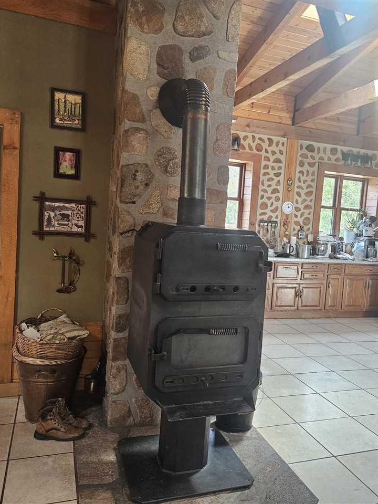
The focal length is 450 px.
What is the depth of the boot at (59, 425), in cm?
278.1
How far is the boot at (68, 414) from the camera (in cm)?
289.2
